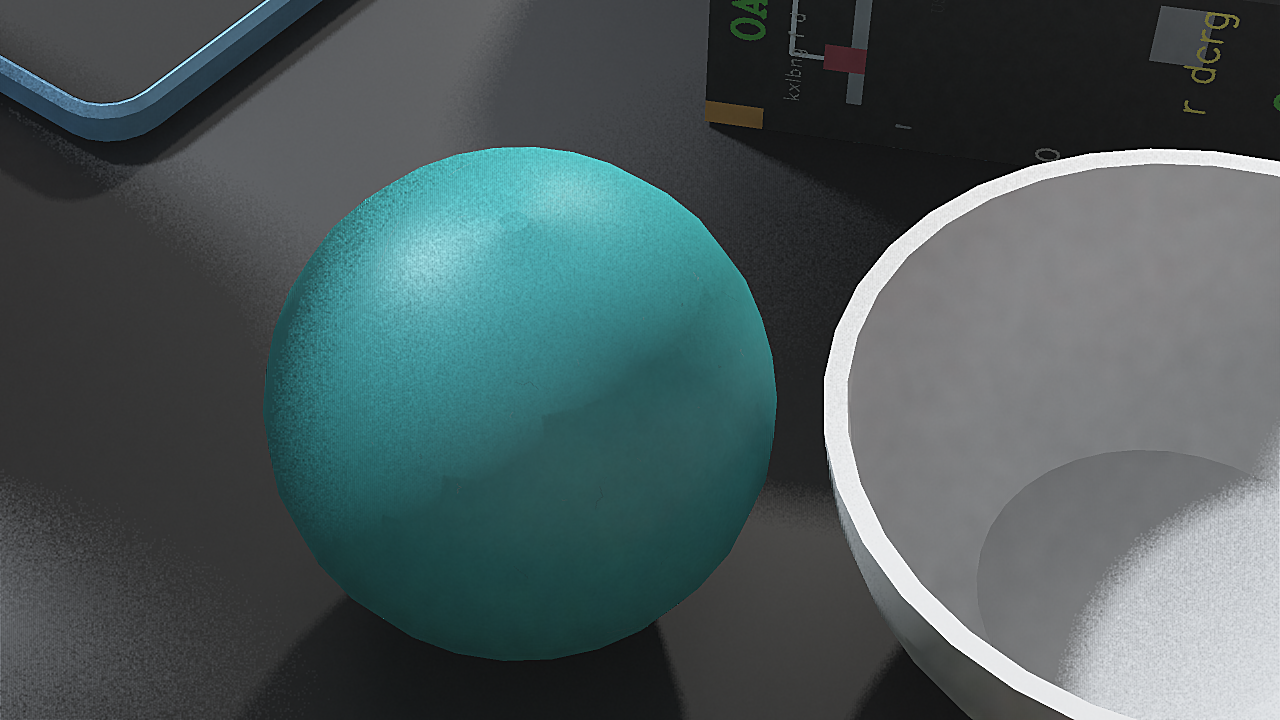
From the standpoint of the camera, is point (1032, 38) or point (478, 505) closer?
point (478, 505)

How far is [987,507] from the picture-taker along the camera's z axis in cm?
33.1

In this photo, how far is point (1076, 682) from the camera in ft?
1.028

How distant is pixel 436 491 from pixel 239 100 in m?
0.140

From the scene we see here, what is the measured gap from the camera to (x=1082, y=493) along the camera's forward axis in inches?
13.19

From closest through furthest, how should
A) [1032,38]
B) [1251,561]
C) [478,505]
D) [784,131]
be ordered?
[478,505] < [1251,561] < [1032,38] < [784,131]

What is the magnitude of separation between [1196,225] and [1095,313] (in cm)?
1.9

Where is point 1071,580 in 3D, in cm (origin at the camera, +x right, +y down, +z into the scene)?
(6.0, 3.1, 32.5)

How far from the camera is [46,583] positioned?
1.075 ft

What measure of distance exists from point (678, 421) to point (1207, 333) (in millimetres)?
98

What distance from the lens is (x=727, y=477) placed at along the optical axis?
288 millimetres

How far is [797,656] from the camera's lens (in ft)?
1.052

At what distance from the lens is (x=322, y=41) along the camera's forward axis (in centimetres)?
40.6

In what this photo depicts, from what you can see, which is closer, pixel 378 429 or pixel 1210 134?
pixel 378 429

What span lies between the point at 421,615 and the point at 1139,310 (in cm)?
11.7

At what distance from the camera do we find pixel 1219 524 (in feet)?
1.088

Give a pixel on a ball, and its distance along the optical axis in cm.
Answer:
(519, 403), 27.3 cm

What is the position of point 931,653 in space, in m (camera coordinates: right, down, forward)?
(0.035, 0.035, 0.278)
